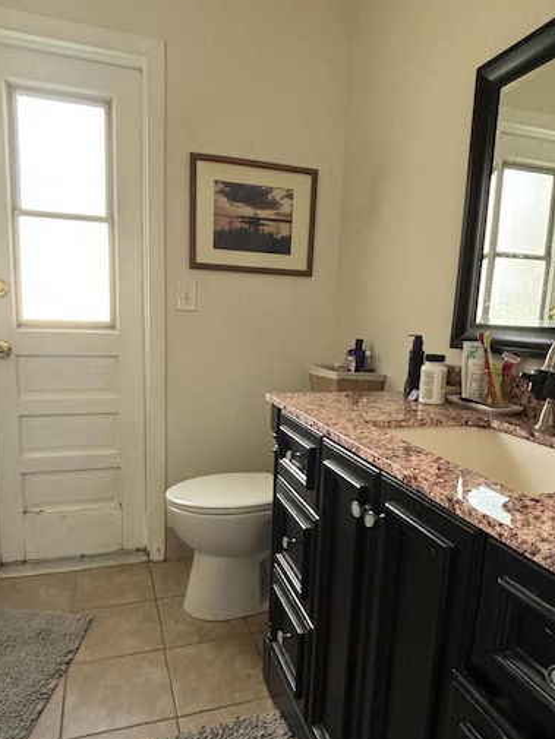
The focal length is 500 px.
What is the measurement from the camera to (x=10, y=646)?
1591 millimetres

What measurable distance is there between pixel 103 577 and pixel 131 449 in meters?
0.55

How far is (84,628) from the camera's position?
1.71 meters

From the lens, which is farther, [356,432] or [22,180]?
[22,180]

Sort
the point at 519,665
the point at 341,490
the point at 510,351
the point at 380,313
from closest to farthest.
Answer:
the point at 519,665 < the point at 341,490 < the point at 510,351 < the point at 380,313

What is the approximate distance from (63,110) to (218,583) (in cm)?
190

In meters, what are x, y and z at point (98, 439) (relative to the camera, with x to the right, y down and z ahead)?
(-0.77, 0.31, 2.12)

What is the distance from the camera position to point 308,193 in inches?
87.2

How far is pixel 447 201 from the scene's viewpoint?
1.58 metres

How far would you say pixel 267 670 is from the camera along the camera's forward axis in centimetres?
145

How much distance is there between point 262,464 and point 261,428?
0.17 m

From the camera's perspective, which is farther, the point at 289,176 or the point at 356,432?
the point at 289,176

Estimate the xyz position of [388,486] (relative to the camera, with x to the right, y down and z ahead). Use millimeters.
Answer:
(194, 208, 862)

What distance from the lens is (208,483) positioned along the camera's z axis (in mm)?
1842

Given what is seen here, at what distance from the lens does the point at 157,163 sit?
2.02 meters

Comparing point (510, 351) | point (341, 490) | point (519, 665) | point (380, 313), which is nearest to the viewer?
point (519, 665)

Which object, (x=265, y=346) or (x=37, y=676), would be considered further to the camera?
(x=265, y=346)

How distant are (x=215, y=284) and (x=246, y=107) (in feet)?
2.36

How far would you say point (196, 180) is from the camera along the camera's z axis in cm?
207

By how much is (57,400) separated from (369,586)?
5.24ft

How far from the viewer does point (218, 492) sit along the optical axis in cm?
176

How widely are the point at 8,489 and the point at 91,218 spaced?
1163 millimetres

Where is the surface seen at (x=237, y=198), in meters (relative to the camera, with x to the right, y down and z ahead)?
(-0.17, -0.70, 2.13)
